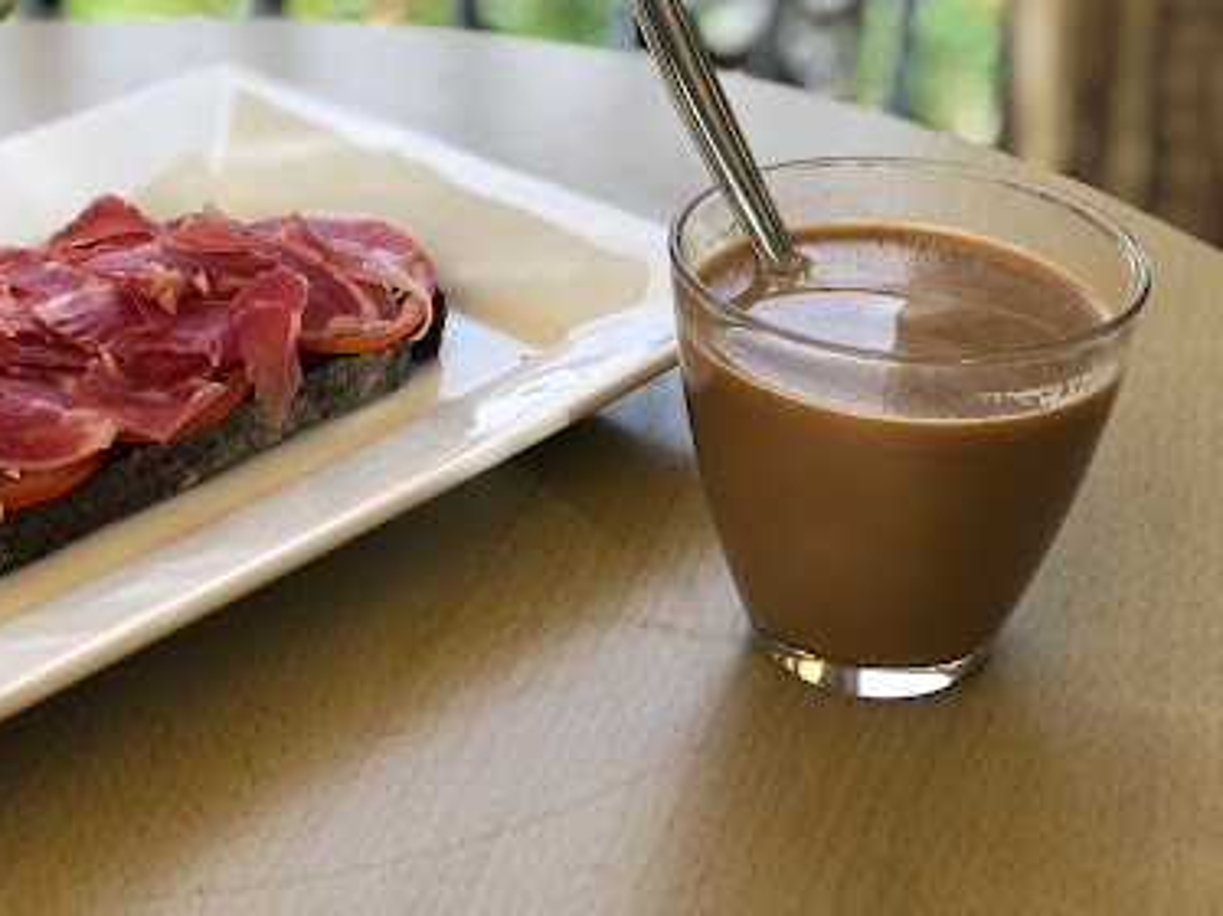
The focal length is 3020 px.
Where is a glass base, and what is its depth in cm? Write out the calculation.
Pixel: (868, 675)
Endpoints: (770, 655), (982, 662)
Apparent span = √((982 - 770)² + (662 - 655)²) = 212 px
Physical span ≈ 3.9 cm
Distance = focal length · physical span / apparent span = 3020 · 3.9 / 212 = 55.6 cm
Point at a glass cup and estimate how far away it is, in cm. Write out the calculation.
Pixel: (894, 436)
Endpoints: (828, 685), (959, 168)
Apparent span = √((959 - 828)² + (685 - 168)²) = 533 px
Physical span ≈ 9.4 cm
Distance = focal length · physical span / apparent span = 3020 · 9.4 / 533 = 53.3 cm
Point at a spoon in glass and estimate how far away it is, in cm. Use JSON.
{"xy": [711, 119], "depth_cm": 56.7}
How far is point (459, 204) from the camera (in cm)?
73.3
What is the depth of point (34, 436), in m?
0.57
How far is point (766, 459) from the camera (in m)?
0.54
